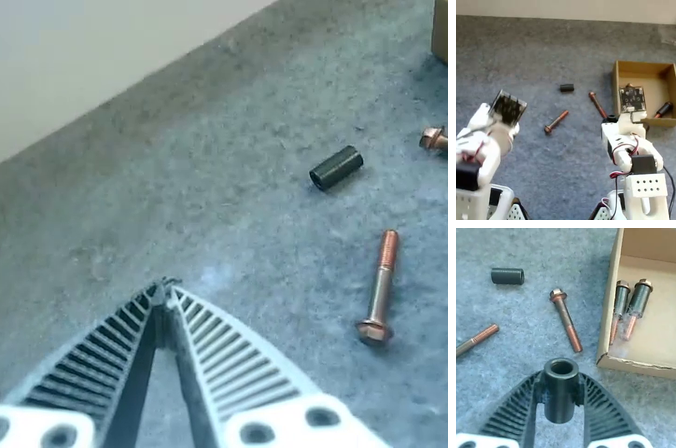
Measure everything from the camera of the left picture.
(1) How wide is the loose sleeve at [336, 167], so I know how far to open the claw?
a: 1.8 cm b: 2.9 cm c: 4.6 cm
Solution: a
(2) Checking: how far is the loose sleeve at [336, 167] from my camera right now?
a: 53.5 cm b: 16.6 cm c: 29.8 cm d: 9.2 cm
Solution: c
